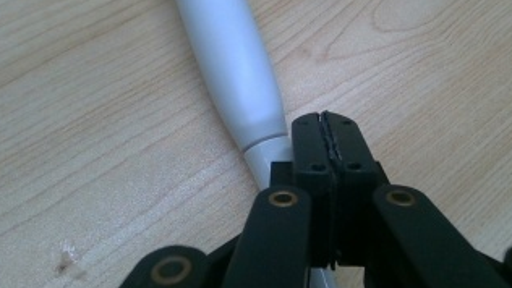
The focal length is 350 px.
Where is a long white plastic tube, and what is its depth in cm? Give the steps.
Position in the image: (219, 42)
Endpoints: (200, 61), (259, 40)
Size in the image = √((259 - 200)² + (61 - 40)²) = 63 px
Real size ≈ 2.2 cm
Depth = focal length × real size / size in the image = 350 × 2.2 / 63 = 12.2 cm
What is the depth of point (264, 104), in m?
0.118
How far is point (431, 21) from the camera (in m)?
0.158
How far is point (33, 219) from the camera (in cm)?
11.0
